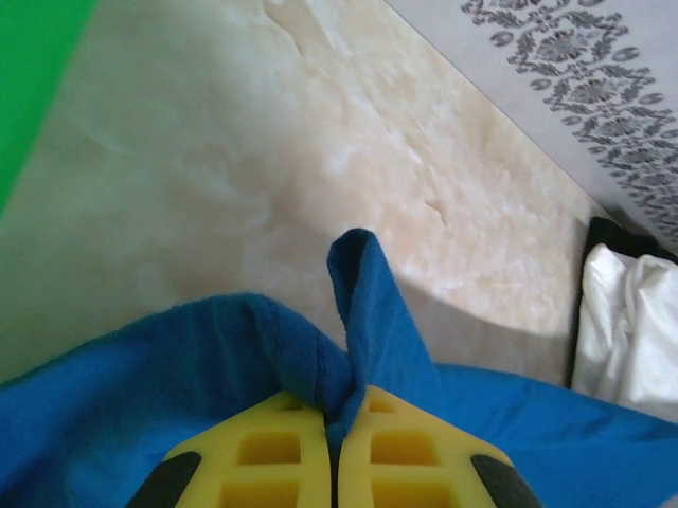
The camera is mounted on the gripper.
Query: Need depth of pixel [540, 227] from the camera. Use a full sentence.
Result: The estimated depth of pixel [540, 227] from the camera is 404 millimetres.
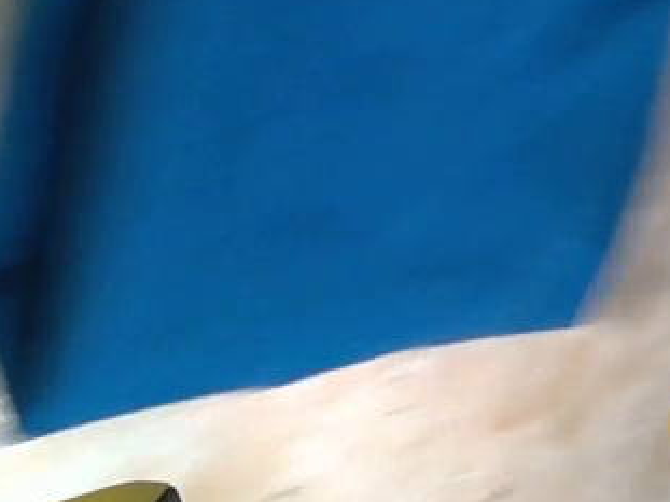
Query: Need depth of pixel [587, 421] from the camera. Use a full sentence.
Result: The estimated depth of pixel [587, 421] from the camera is 399 millimetres.
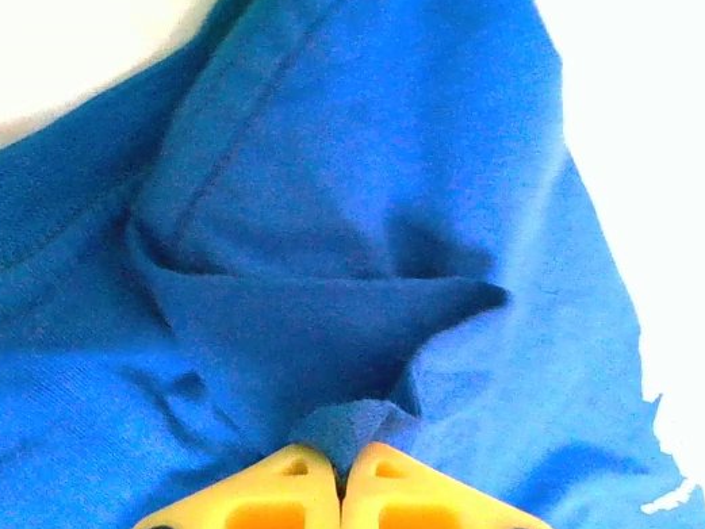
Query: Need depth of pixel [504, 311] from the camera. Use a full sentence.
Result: The estimated depth of pixel [504, 311] from the camera is 146 millimetres.
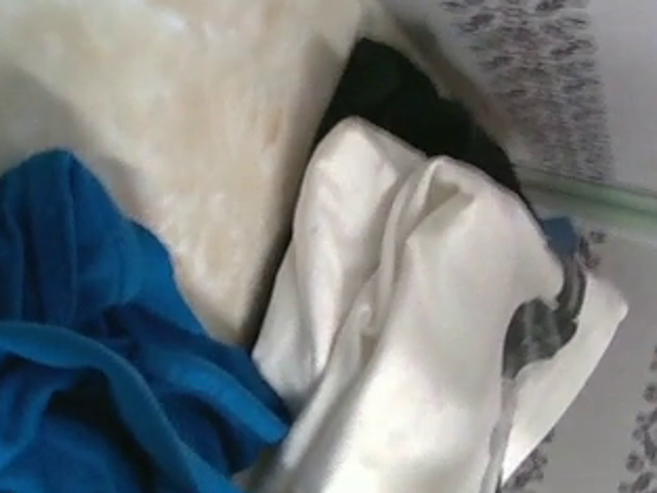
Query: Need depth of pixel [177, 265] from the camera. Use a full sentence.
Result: The estimated depth of pixel [177, 265] from the camera is 301 millimetres.
